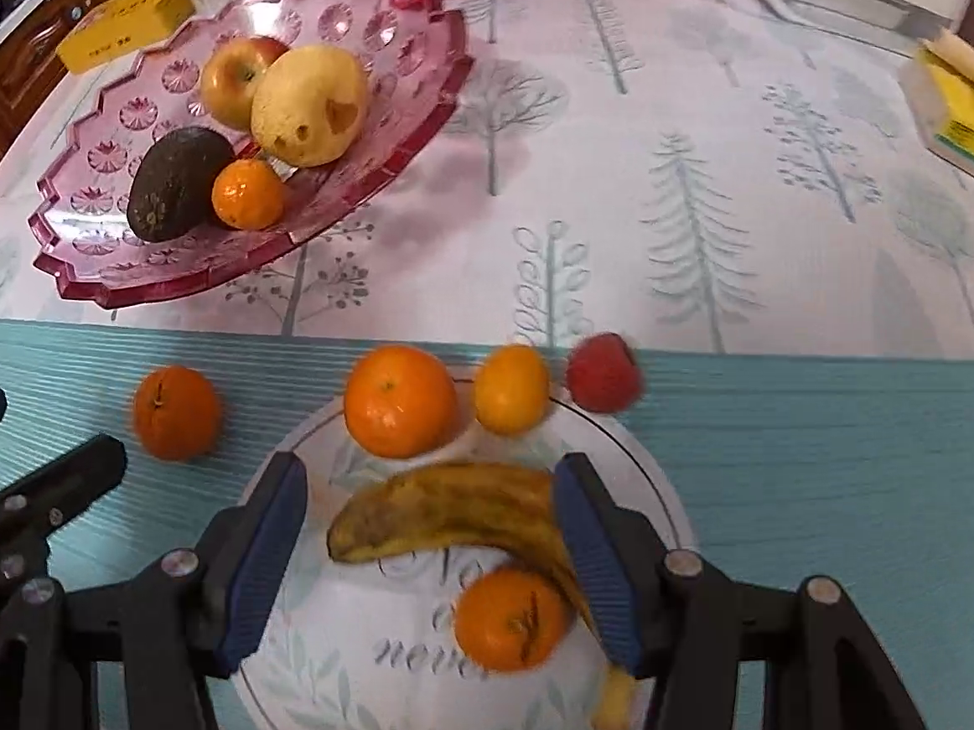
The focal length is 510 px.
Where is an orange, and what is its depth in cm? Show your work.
Pixel: (396, 392)
Opposite edges: (344, 401), (457, 401)
Apparent size = 457 - 344 = 113 px
True size ~ 4.4 cm
Depth = focal length * true size / apparent size = 510 * 4.4 / 113 = 19.9 cm
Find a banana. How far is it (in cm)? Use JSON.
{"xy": [438, 505], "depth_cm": 17.5}
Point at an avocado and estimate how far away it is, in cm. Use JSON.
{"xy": [178, 173], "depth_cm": 24.5}
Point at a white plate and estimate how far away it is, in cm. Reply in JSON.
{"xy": [360, 687], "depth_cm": 17.0}
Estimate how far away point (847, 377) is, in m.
0.190
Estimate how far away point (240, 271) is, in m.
0.185
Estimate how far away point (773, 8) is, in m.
0.321
